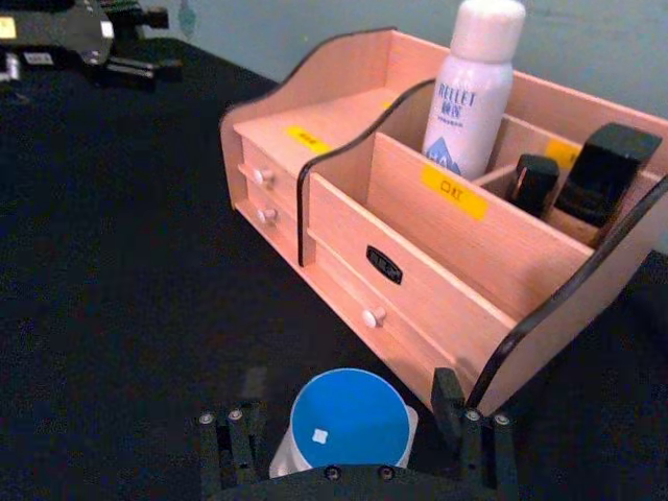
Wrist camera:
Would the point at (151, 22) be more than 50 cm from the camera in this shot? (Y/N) N.
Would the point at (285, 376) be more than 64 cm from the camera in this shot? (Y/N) N.
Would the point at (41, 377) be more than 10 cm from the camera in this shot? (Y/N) Y.
